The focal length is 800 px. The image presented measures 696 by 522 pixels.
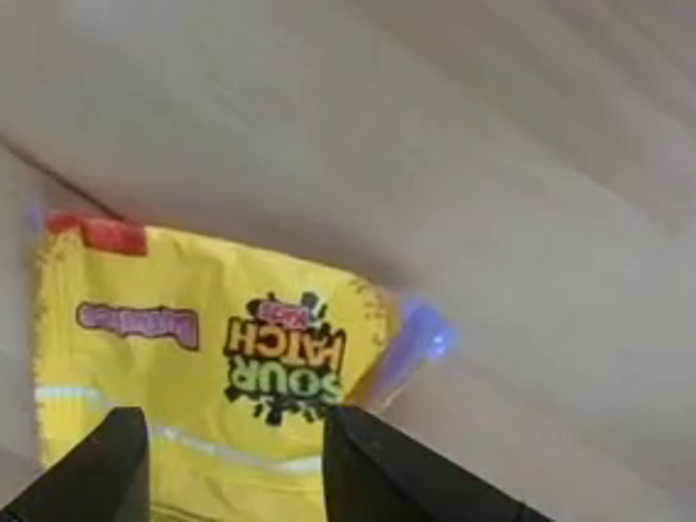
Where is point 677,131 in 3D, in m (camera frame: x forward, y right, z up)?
(0.138, 0.050, 0.020)

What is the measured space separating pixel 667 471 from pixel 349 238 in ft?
0.260

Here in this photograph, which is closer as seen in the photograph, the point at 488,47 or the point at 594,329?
the point at 488,47

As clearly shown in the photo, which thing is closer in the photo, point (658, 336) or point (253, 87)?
point (253, 87)

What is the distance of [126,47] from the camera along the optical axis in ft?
0.419

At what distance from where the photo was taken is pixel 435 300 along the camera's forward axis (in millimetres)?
150

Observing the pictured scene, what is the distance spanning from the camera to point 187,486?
146 mm

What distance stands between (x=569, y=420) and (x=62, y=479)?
0.365 ft

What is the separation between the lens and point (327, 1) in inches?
5.00

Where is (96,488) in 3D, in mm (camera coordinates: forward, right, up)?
(74, -24, -22)

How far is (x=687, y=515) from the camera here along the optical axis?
17.3 centimetres

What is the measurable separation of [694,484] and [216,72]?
12.1cm

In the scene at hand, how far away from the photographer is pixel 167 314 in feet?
0.432

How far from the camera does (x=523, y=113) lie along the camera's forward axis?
136 mm

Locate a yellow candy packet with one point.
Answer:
[209, 368]

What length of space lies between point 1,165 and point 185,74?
0.122 feet

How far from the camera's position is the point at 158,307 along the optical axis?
13.1 centimetres
